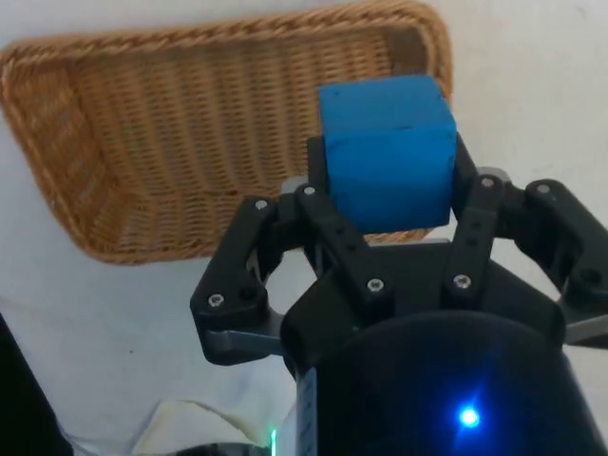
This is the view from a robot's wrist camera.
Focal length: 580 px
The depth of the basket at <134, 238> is 481 mm.
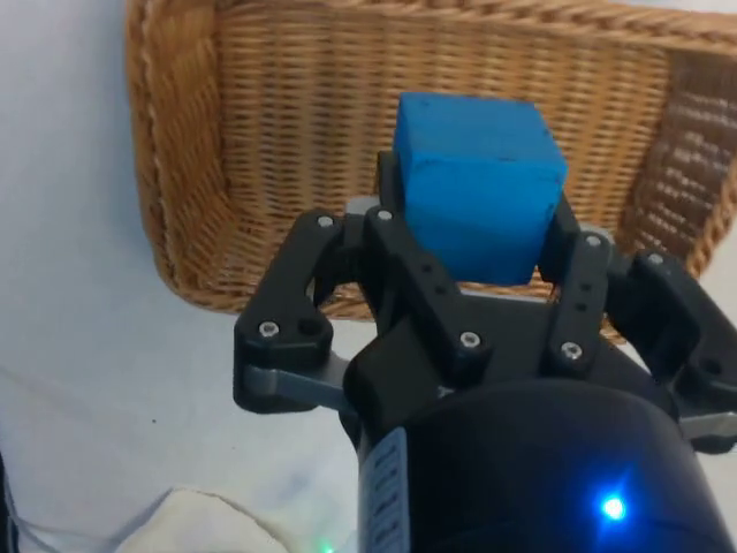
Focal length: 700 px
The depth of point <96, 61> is 360 mm.
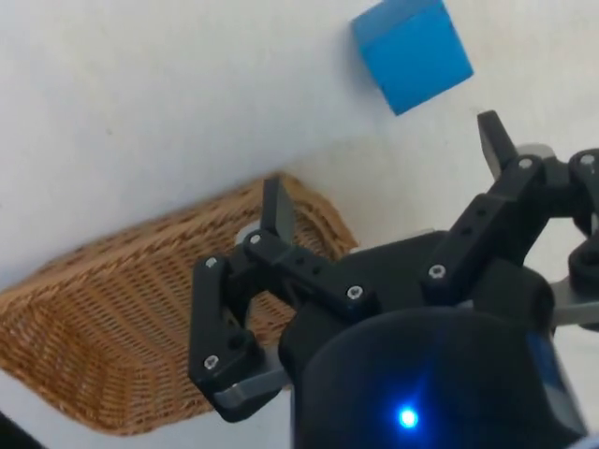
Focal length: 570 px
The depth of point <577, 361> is 564 mm.
